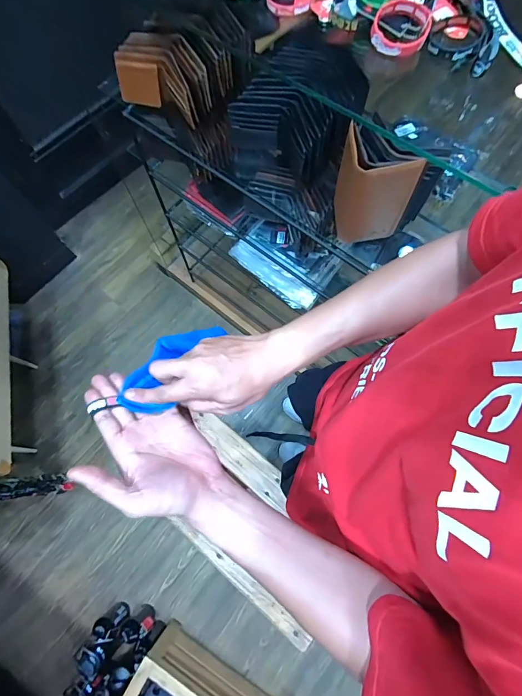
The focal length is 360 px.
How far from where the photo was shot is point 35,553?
134.0 cm

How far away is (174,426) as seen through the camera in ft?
1.252

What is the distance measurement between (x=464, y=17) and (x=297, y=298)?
2.150 ft

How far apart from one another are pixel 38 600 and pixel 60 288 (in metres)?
1.245

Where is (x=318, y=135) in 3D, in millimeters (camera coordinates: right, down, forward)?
(109, -405, 684)

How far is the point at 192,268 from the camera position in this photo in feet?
5.027

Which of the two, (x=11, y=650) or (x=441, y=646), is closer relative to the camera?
(x=441, y=646)

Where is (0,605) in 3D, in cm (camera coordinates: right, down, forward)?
(-92.5, 91.5, 127.9)

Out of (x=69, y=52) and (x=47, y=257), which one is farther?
(x=47, y=257)

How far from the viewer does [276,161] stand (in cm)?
84.9

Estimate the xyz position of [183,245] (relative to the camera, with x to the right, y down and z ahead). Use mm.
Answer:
(-289, -383, 1344)

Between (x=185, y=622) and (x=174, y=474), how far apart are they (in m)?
1.234

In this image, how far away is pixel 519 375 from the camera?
21.4cm

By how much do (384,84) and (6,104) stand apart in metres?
1.297

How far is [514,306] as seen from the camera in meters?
0.227

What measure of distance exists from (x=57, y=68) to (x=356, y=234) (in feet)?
4.146

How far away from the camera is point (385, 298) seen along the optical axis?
1.304ft

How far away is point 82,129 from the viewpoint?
4.520 ft

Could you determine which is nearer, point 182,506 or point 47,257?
point 182,506

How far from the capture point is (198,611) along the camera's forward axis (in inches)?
49.89

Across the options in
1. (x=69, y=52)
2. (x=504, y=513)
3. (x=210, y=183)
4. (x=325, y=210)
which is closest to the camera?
(x=504, y=513)

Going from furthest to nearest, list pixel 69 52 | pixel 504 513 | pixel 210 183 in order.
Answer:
pixel 69 52
pixel 210 183
pixel 504 513

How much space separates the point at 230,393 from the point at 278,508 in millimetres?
660
